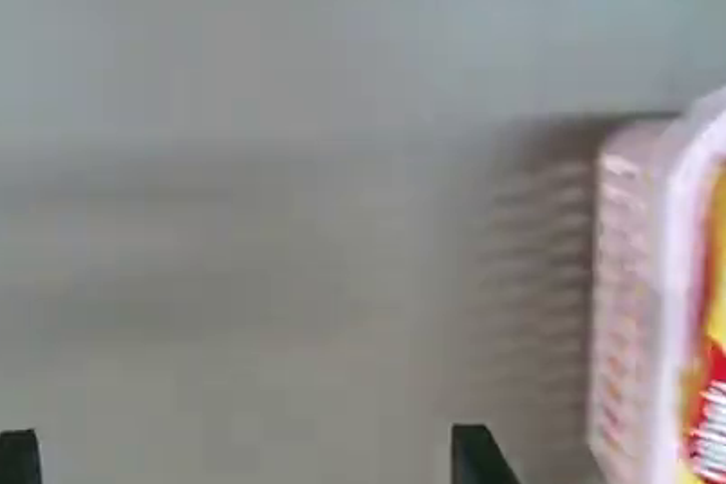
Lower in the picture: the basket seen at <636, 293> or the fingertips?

the fingertips

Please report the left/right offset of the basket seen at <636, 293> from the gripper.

right by 173 mm

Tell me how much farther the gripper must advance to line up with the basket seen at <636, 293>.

177 mm

